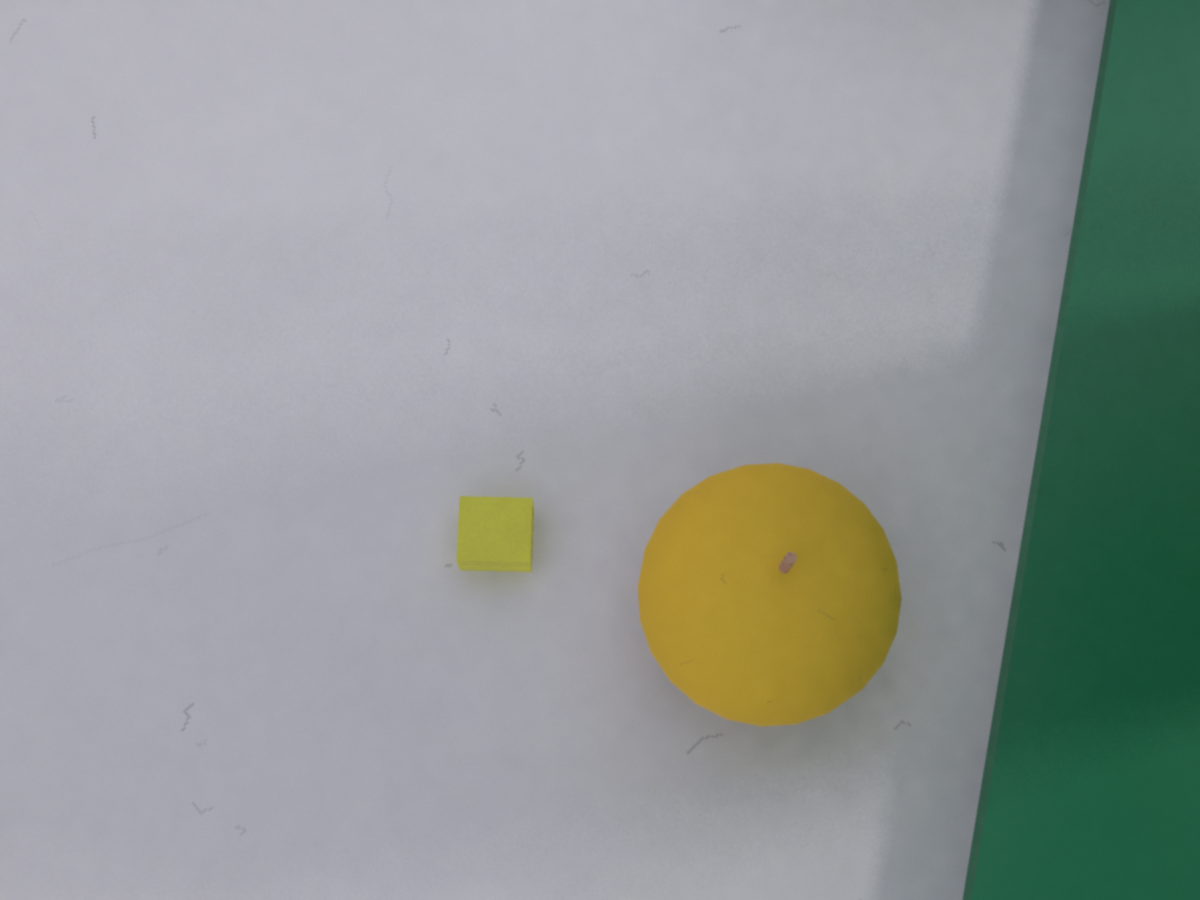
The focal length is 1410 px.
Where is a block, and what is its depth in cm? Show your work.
Pixel: (495, 534)
Endpoints: (458, 533), (532, 534)
Span in the image = sqrt((532 - 458)^2 + (534 - 533)^2) = 74 px
Physical span: about 1.9 cm
Distance from the camera = focal length * physical span / span in the image = 1410 * 1.9 / 74 = 36.2 cm
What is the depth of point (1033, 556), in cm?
35.8
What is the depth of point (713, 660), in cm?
31.1
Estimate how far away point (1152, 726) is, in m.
0.346
